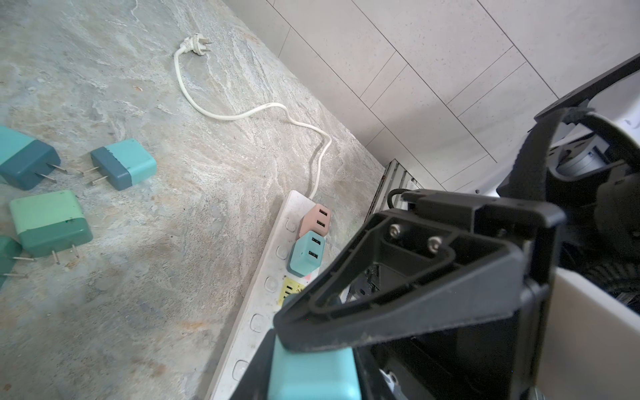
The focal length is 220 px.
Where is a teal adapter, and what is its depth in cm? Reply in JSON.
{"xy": [307, 252], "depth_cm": 26.1}
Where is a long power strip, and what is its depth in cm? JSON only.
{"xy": [274, 282], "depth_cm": 27.1}
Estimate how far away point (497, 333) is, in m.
0.084
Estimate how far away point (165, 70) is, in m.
0.362
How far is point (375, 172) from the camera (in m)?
0.558
